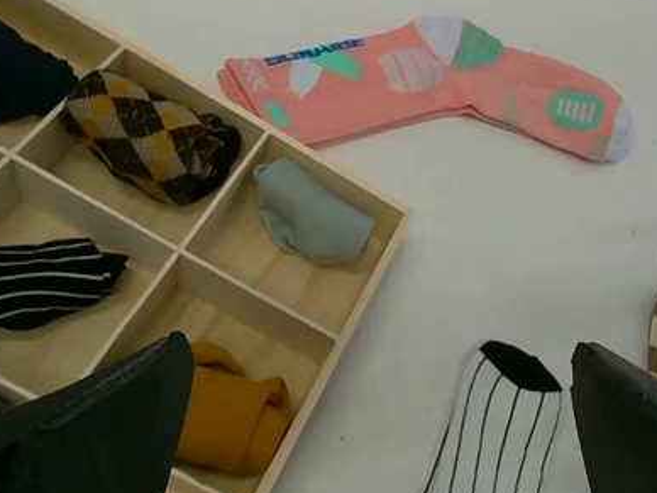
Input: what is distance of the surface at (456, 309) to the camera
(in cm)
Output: Estimated at 48.6 centimeters.
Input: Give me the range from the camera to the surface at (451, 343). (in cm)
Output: Roughly 47.2 centimeters.
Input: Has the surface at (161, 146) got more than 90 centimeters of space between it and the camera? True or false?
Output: false
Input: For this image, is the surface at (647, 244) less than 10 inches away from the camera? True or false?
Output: false
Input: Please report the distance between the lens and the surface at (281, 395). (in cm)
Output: The surface at (281, 395) sits about 39.7 centimeters away.
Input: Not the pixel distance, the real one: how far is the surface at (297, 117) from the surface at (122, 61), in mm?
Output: 126 millimeters
